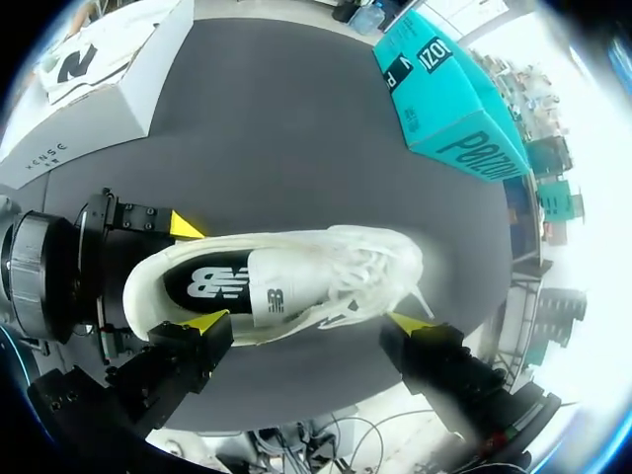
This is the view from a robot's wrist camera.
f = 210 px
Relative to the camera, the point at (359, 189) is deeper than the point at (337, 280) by 112 millimeters.
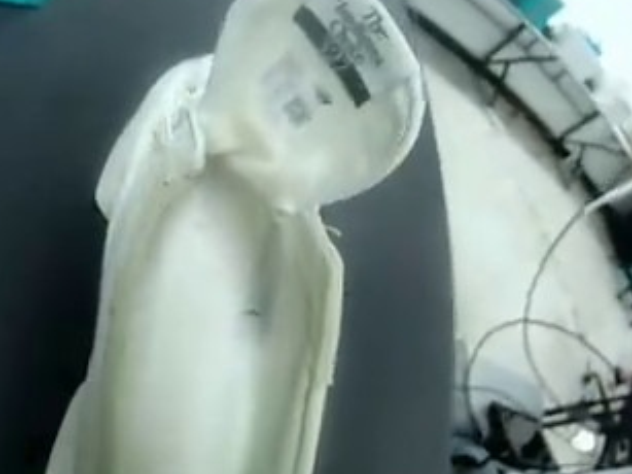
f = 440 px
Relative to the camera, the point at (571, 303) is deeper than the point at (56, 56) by 2113 millimeters.
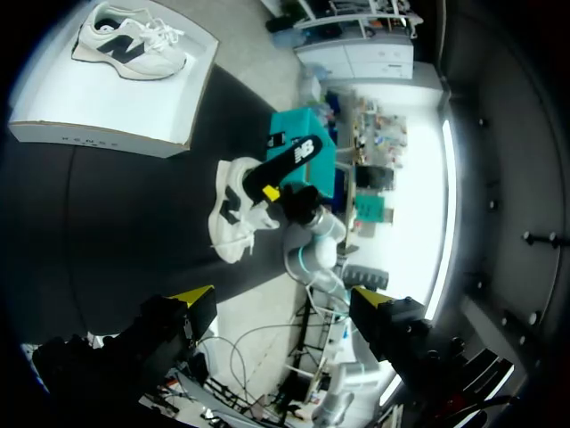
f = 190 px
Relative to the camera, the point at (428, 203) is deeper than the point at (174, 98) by 2243 millimeters.
